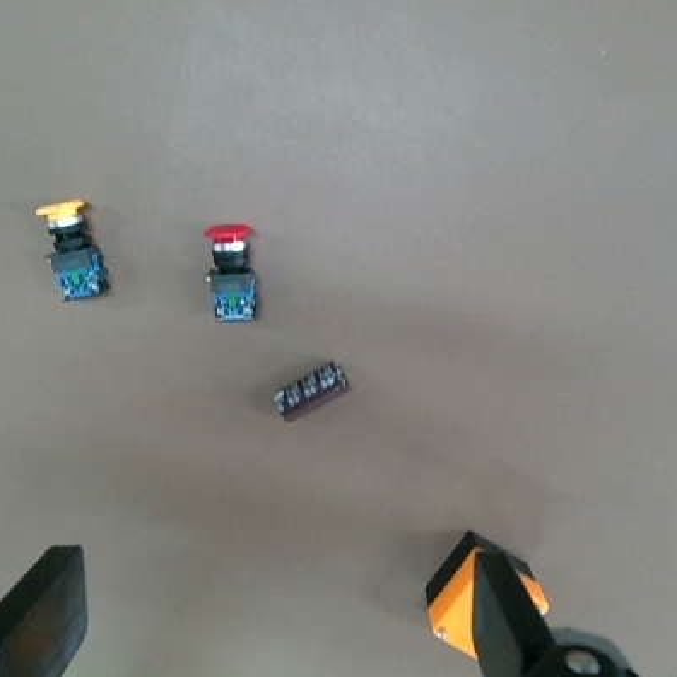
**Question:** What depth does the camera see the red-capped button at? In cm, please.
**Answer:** 54.3 cm

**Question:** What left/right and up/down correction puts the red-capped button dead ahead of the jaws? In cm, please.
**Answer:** left: 6.5 cm; up: 9.4 cm

